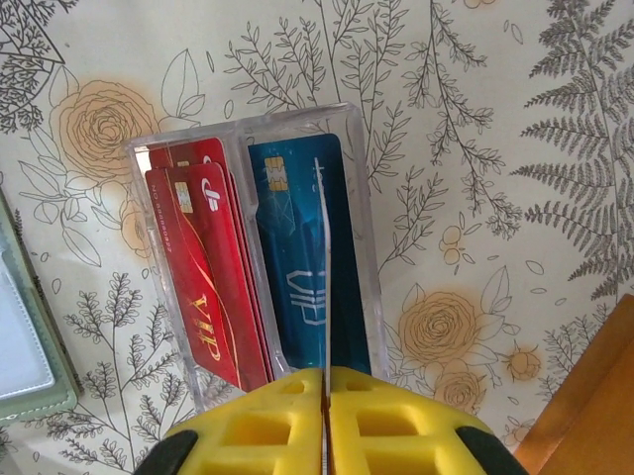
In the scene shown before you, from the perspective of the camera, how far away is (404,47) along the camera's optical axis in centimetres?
16.0

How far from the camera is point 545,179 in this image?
0.601 ft

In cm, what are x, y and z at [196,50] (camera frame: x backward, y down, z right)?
(-15.0, -7.3, -4.8)

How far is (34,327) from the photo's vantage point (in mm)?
161

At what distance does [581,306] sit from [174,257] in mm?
205

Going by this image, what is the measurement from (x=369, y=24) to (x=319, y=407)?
147mm

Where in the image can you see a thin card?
(318, 247)

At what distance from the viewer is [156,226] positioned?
0.534 ft

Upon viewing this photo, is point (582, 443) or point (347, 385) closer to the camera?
point (347, 385)

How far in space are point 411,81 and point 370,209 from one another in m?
0.057

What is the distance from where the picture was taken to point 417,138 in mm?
170

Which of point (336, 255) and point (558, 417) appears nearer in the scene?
point (336, 255)

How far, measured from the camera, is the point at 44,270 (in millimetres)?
161

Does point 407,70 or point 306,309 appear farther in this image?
point 407,70

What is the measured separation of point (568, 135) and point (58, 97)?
0.219m

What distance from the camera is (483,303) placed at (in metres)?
0.195

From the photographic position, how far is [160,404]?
183 mm

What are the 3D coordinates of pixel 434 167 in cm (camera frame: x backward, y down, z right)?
(-17.4, -3.1, 5.2)
